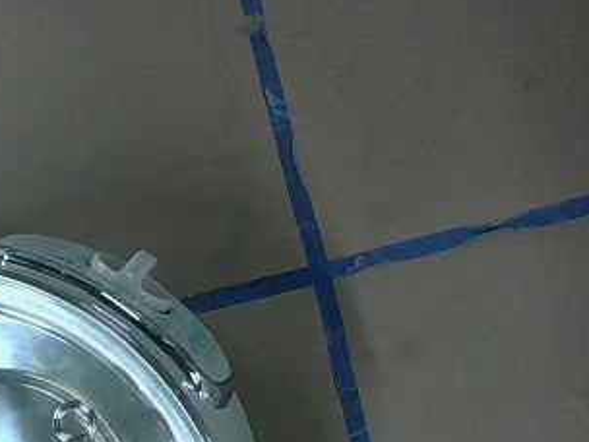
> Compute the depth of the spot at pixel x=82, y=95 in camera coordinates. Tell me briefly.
The camera is separated from the spot at pixel x=82, y=95 by 455 millimeters.
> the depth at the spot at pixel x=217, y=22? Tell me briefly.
The distance from the camera to the spot at pixel x=217, y=22 is 458 millimeters.
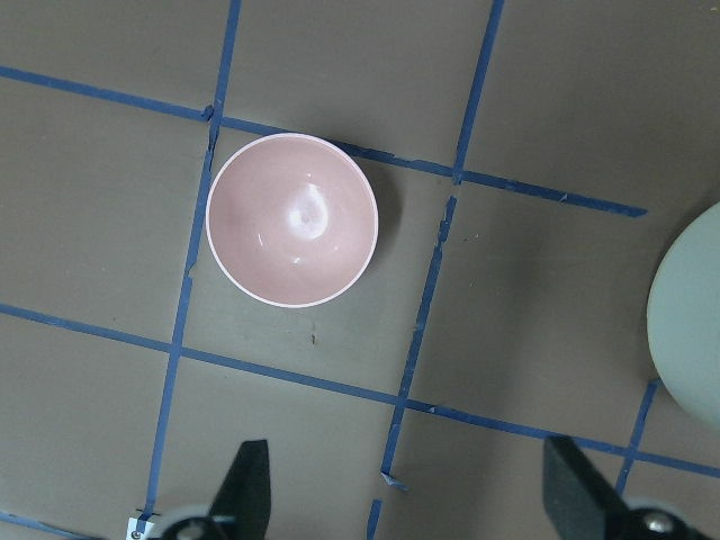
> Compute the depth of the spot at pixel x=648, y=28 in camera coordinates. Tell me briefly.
The camera is separated from the spot at pixel x=648, y=28 by 468 millimeters.
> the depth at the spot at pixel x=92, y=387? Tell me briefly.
The distance from the camera to the spot at pixel x=92, y=387 is 550 millimeters.
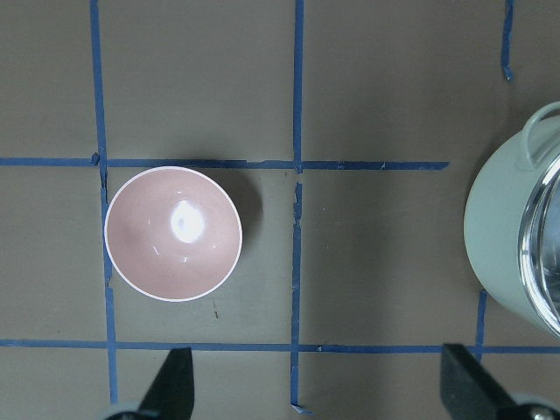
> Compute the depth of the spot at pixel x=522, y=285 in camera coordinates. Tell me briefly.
The camera is separated from the spot at pixel x=522, y=285 by 381 millimeters.
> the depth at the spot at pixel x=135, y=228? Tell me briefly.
The distance from the camera to the spot at pixel x=135, y=228 is 477 millimeters.
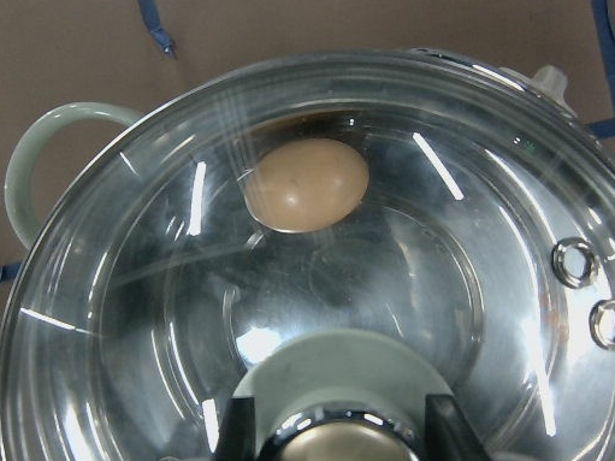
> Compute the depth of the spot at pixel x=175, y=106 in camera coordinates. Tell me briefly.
The camera is separated from the spot at pixel x=175, y=106 by 203 millimeters.
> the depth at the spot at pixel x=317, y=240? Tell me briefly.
The distance from the camera to the spot at pixel x=317, y=240 is 281 millimeters.
